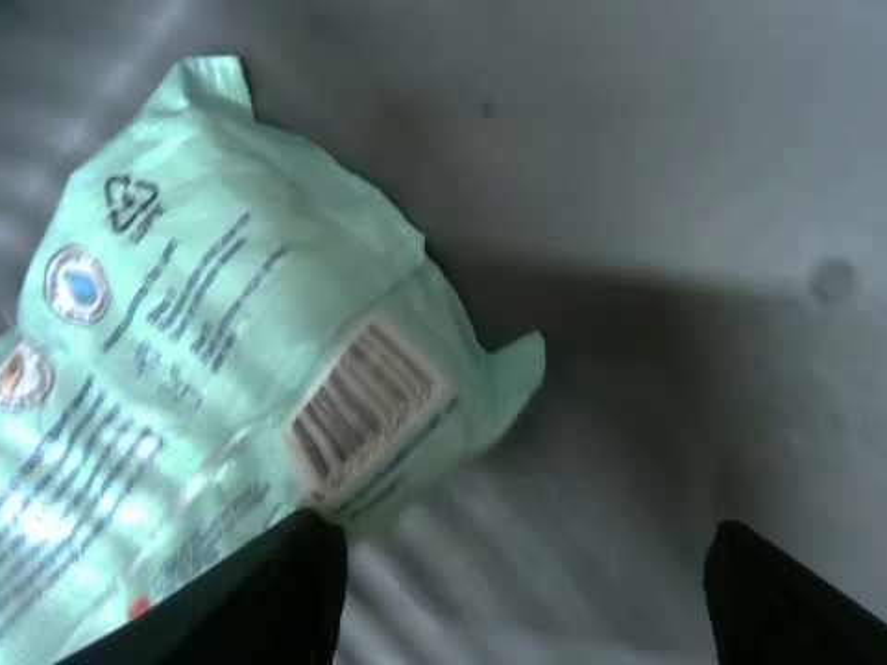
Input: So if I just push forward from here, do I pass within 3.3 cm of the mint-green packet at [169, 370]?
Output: Nope
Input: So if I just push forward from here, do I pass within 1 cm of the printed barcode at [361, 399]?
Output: Nope
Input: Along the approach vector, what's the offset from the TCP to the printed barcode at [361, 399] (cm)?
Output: 0.6
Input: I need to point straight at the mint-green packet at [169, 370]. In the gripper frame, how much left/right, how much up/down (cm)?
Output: left: 5.5, up: 2.5
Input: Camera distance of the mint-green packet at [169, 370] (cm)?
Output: 9.4
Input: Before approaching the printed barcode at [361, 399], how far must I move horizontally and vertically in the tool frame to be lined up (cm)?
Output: left: 2.3, up: 2.4
